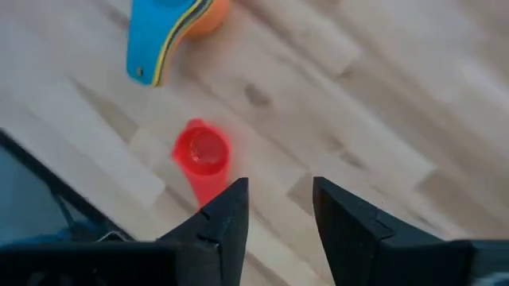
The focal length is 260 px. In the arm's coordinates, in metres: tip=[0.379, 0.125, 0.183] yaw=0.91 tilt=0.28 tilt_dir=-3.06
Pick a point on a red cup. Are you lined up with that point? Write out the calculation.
Red cup: at (202, 149)
Spot straight below the gripper: (301, 135)
Gap right in the picture ≈ -0.109 m
Gap up in the picture ≈ -0.016 m
Picture right, in the arm's axes = (cos(yaw), sin(yaw)) = (cos(0.91), sin(0.91)) = (0.614, 0.790)
Picture up, in the arm's axes = (-sin(yaw), cos(yaw)) = (-0.790, 0.614)
Move = gap right · picture right + gap up · picture up = -0.109 · (0.614, 0.790) + (-0.016) · (-0.790, 0.614) = (-0.054, -0.096) m
Target = tip + move = (0.379, 0.125) + (-0.054, -0.096) = (0.325, 0.029) m
Length of the move = √((-0.054)² + (-0.096)²) = 0.110 m
Lined up (within 0.02 m)? 0.110 ≥ 0.02, so no
